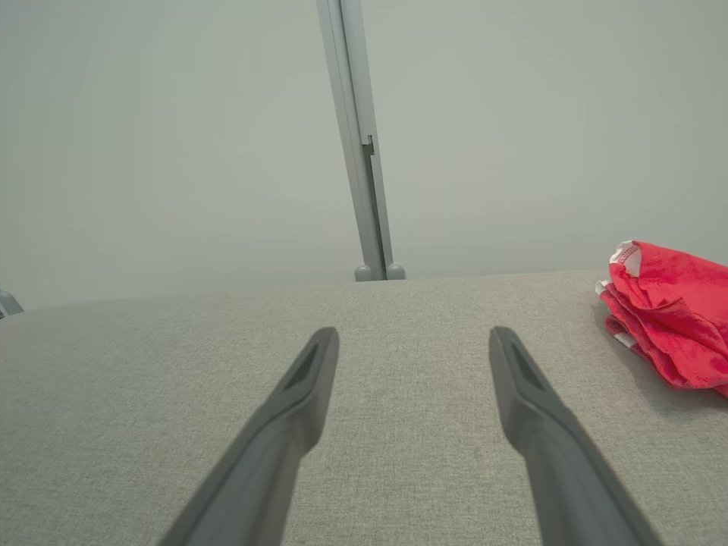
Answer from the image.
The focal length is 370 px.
camera-to-spot at [120, 440] distance - 30.2 centimeters
camera-to-spot at [198, 198] distance - 84.2 centimeters
camera-to-spot at [60, 389] distance - 37.8 centimeters
